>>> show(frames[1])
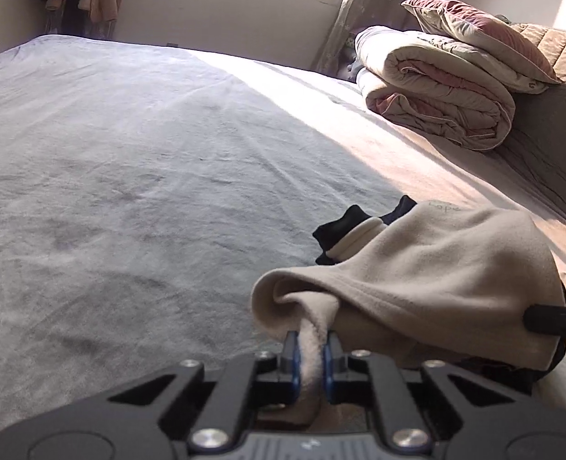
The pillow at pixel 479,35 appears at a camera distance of 0.802 m.
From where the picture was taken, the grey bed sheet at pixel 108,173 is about 0.343 m away.
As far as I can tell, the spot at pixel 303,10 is 2.045 m from the camera.
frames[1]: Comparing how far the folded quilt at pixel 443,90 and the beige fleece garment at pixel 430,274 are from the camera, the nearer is the beige fleece garment.
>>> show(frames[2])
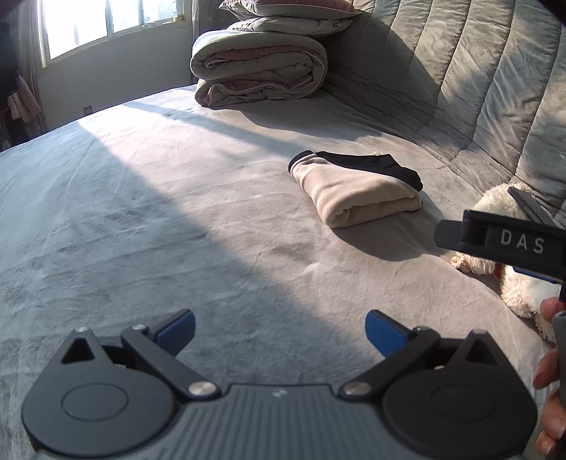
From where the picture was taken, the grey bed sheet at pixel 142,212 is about 0.423 m away.
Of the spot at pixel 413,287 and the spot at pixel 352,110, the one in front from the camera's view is the spot at pixel 413,287.
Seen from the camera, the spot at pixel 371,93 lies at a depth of 0.739 m.
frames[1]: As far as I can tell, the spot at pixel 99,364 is 0.173 m from the camera.
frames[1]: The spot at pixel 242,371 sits 0.088 m from the camera.
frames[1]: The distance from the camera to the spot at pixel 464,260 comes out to 0.189 m.
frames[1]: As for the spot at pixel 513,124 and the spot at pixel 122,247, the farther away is the spot at pixel 513,124.
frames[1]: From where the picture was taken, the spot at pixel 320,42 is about 2.168 m away.
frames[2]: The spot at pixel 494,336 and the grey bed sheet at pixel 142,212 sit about 0.589 m from each other.
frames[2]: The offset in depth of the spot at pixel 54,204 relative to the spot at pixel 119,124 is -0.342 m.
